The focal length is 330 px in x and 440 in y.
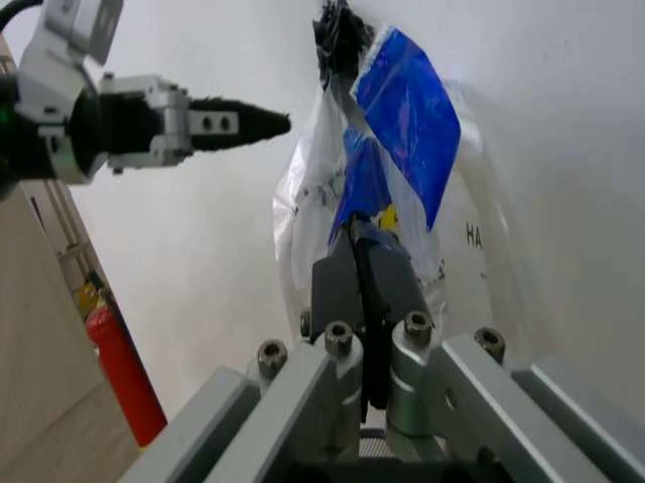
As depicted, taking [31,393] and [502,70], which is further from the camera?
[31,393]

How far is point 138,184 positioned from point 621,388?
882 mm

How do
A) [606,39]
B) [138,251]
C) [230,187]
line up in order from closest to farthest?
[606,39], [230,187], [138,251]

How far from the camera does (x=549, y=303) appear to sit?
432mm

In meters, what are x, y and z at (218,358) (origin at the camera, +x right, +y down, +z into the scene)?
(-0.234, 0.200, 0.754)

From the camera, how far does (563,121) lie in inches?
14.88

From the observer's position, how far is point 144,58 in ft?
2.012

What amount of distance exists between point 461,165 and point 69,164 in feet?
1.168

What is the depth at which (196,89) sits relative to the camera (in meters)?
0.583

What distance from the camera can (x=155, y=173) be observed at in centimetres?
68.5

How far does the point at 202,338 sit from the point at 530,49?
2.391 feet

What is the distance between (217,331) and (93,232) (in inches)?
16.40

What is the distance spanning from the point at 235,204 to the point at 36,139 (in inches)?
16.85

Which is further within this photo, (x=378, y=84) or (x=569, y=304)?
(x=569, y=304)

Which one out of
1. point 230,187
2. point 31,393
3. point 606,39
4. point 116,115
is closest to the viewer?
point 116,115

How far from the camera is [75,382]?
1920 mm

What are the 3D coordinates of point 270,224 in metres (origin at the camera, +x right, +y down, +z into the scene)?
(-0.088, -0.025, 0.592)

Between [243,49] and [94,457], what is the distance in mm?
1687

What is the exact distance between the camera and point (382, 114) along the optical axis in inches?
8.66

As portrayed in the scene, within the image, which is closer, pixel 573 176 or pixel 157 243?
pixel 573 176

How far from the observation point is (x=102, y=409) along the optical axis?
1.786 metres

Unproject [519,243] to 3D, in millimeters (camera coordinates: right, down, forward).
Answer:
(264, 0, 428)

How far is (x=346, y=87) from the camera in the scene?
0.430 metres
